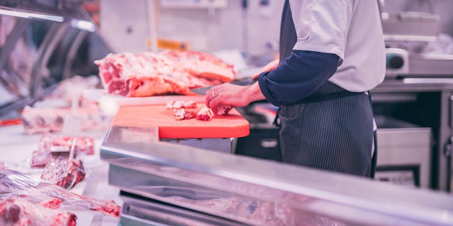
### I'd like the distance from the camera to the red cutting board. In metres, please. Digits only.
1.69

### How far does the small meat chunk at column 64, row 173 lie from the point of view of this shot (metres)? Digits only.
1.70

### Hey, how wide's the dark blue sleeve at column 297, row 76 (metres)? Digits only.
0.13

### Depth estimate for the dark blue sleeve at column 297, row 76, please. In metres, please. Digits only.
1.67

